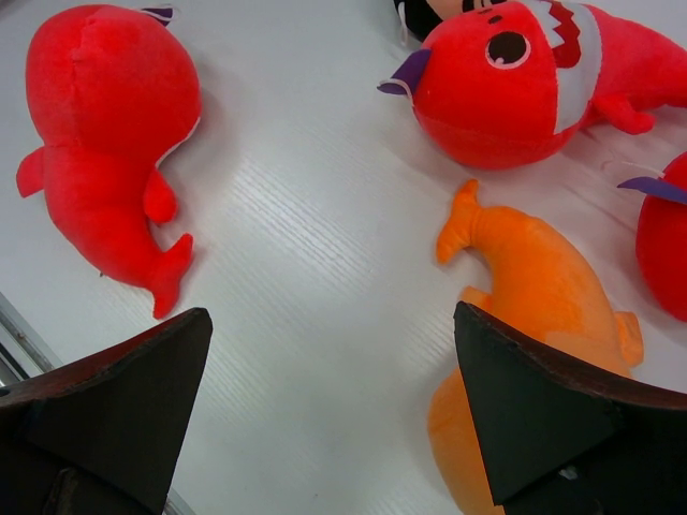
Question: How far must the arm move sideways so the gripper is aligned with the orange toy located at 537,311?
(A) right: 11.3 centimetres
(B) left: 11.3 centimetres
Answer: A

Question: How far is the orange toy located at 537,311 from me, looking through this camera?
(A) 14.4 centimetres
(B) 8.8 centimetres
(C) 23.8 centimetres
Answer: C

